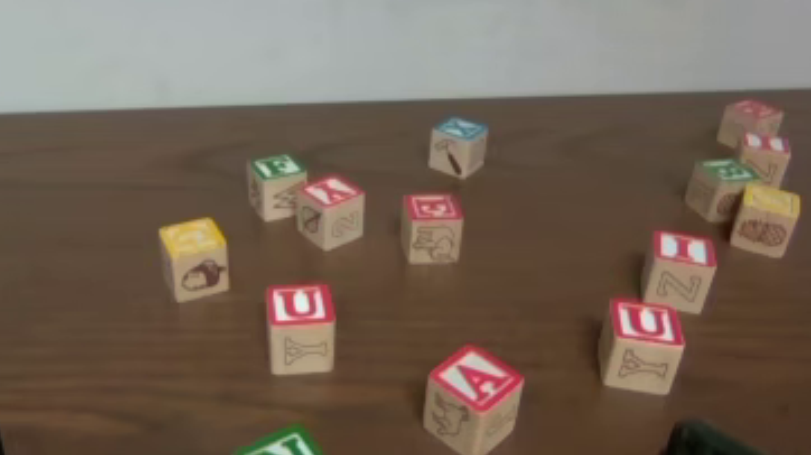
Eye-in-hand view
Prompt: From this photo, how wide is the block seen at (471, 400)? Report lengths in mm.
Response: 43 millimetres

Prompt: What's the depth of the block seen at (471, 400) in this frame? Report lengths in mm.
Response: 296 millimetres

